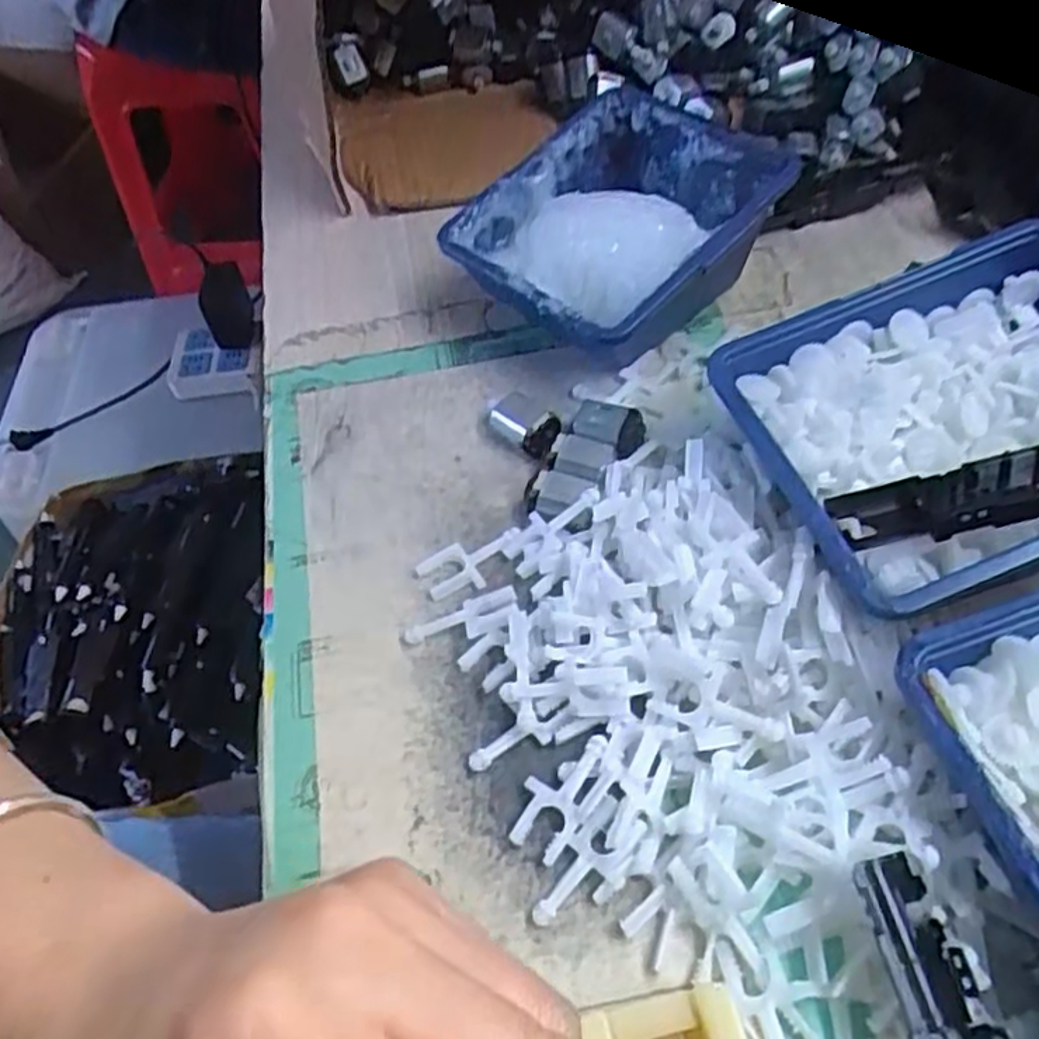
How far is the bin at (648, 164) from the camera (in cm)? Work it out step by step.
Edges: (546, 328), (769, 141)
Actual size ≈ 13.3 cm
Apparent size = √((769 − 546)² + (328 − 141)²) = 291 px
Focal length ≈ 880 px
Distance = focal length × actual size ÷ apparent size = 880 × 13.3 ÷ 291 = 40.2 cm
